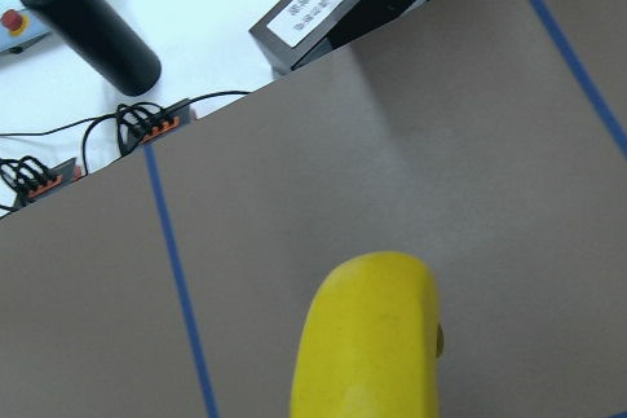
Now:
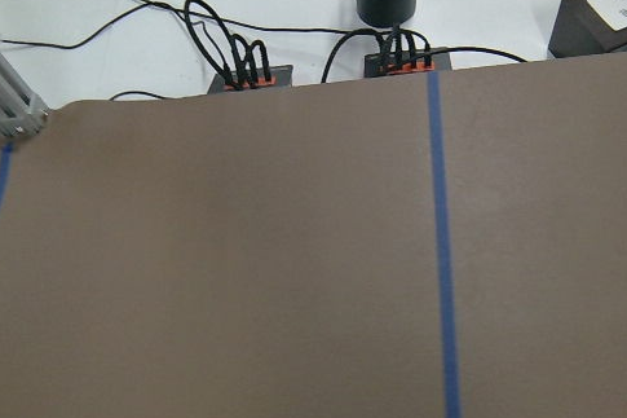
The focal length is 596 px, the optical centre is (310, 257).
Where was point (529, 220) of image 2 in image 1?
[237, 250]
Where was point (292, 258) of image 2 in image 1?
[76, 343]
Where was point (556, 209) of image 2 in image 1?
[254, 233]
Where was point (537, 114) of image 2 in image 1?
[229, 155]
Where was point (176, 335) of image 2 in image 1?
out of view
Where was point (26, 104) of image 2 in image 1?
out of view
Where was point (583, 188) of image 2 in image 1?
[271, 208]
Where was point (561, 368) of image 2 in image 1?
[276, 365]
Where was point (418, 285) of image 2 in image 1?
[167, 333]
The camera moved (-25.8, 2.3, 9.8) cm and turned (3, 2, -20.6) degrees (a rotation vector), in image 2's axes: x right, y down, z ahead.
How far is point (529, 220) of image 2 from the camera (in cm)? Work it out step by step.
Same point in image 1: (237, 250)
Lens distortion: small
Without the rotation = (237, 250) rotated by (-3, -2, 20.6) degrees = (218, 252)
Parallax in x = 218 − 529 = -311 px
Pixels from centre = 218 − 310 = -92 px
Depth = (focal length × move right − pixels from centre × move ahead) / parallax = (596 × (-25.8) − (-92) × 9.8) / (-311) = (-15376.8 − (-901.6)) / (-311) = -14475.2 / (-311) = 46.5 cm
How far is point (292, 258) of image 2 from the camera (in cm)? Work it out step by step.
Same point in image 1: (76, 343)
Lens distortion: small
Without the rotation = (76, 343) rotated by (-3, -2, 20.6) degrees = (29, 282)
Parallax in x = 29 − 292 = -263 px
Pixels from centre = 29 − 310 = -281 px
Depth = (focal length × move right − pixels from centre × move ahead) / parallax = (596 × (-25.8) − (-281) × 9.8) / (-263) = (-15376.8 − (-2753.8)) / (-263) = -12623 / (-263) = 48.0 cm
